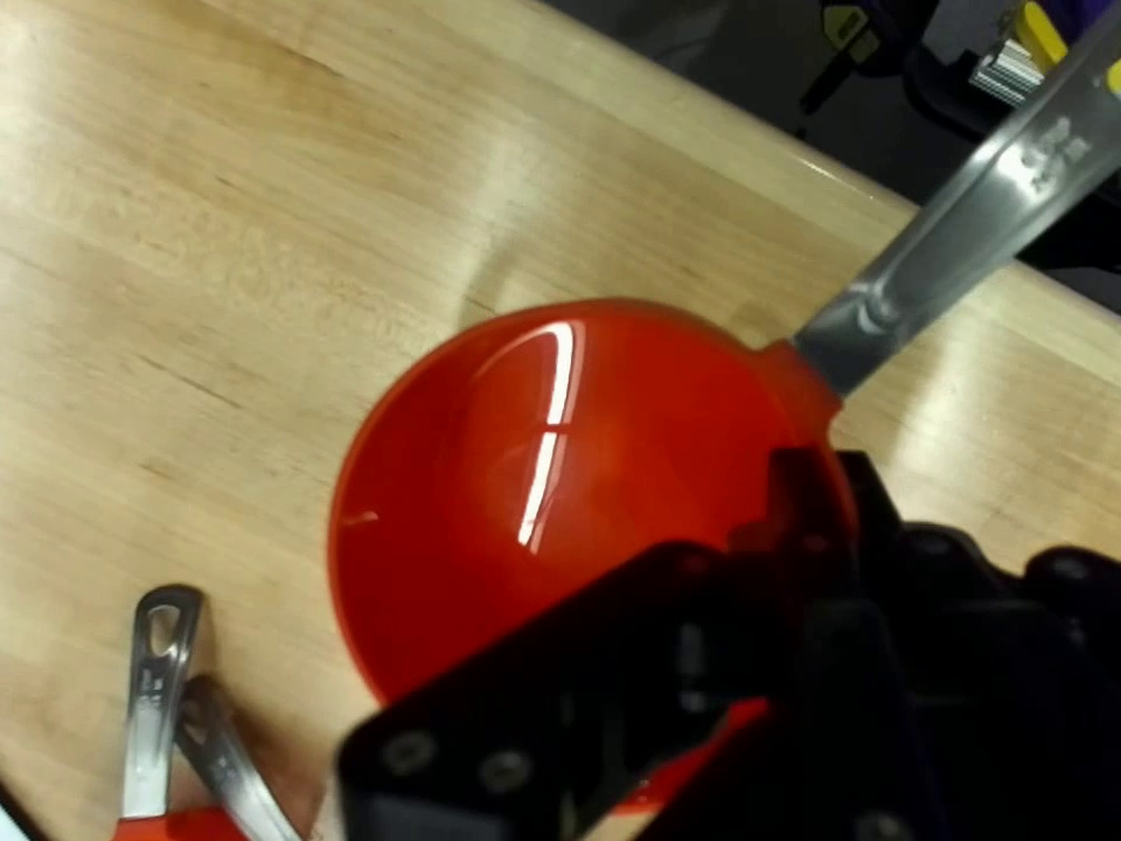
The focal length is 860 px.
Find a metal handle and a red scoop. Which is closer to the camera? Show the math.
Metal handle: pixel (1011, 193), depth ≈ 14.4 cm
Red scoop: pixel (562, 467), depth ≈ 18.0 cm
Compare the depths: 14.4 < 18.0
Closer to the camera: metal handle
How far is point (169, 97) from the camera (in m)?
0.252
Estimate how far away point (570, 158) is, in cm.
25.9
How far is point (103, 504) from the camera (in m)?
0.272
